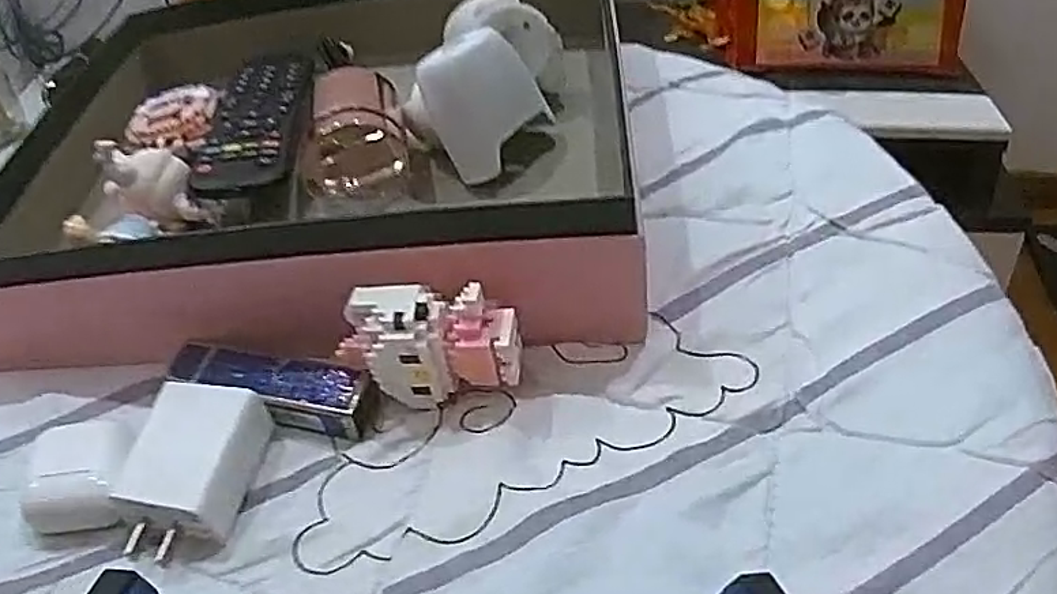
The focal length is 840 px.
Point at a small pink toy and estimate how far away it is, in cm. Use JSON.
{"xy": [429, 345], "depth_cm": 25.7}
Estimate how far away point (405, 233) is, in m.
0.261
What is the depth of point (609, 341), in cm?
28.1
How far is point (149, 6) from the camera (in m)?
1.221
